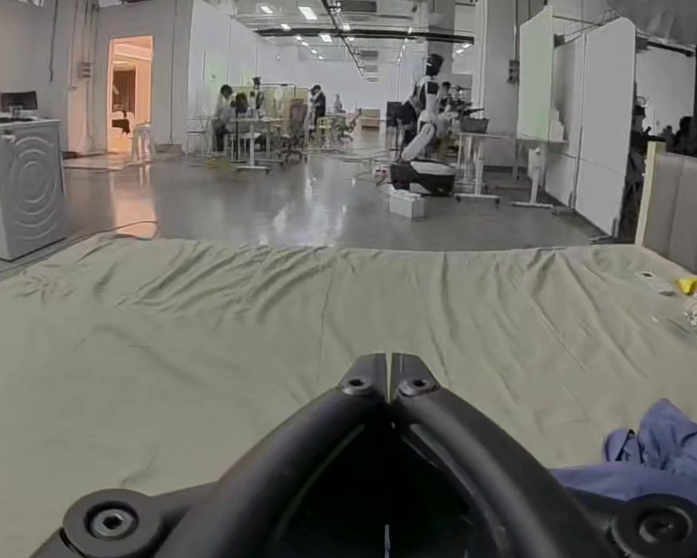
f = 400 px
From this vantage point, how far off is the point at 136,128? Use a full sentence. Measured from the camera, the point at 136,128 is 5862 millimeters away.
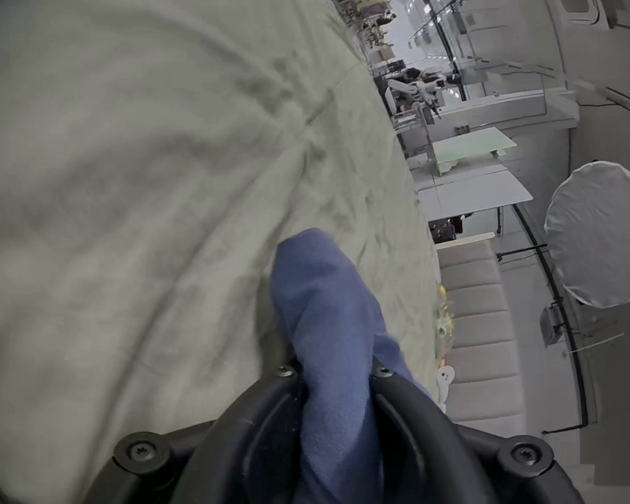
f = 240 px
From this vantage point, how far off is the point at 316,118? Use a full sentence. Measured from the camera, the point at 316,118 is 231 millimeters away.
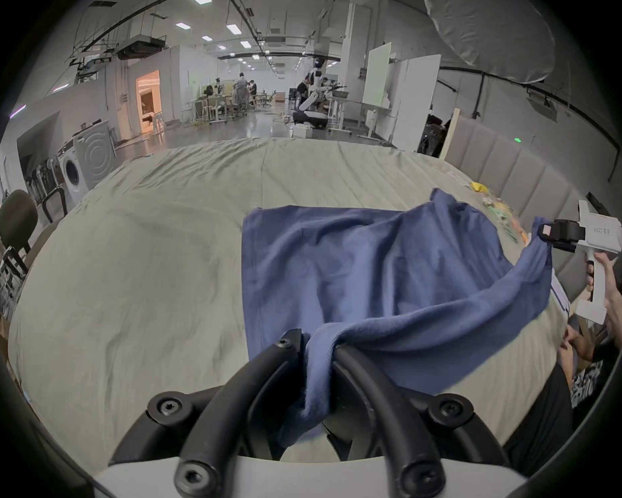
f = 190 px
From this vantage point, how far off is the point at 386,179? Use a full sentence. Measured from the camera, the point at 386,179 is 537 millimeters away.
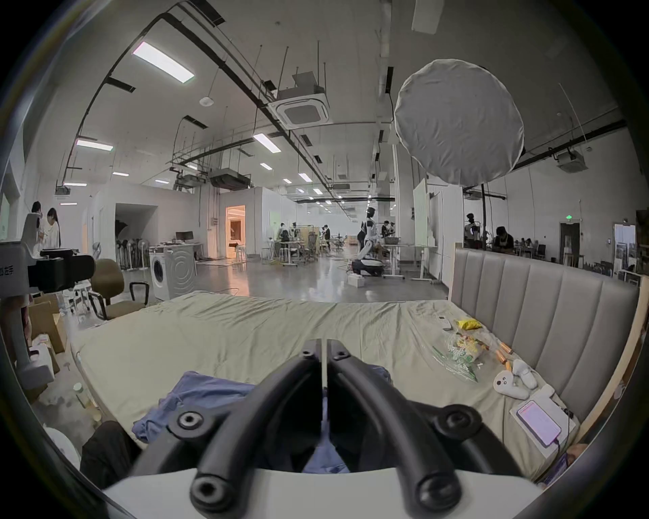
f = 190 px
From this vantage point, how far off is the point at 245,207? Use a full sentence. Measured from the camera, the point at 245,207 is 7314 millimeters away.
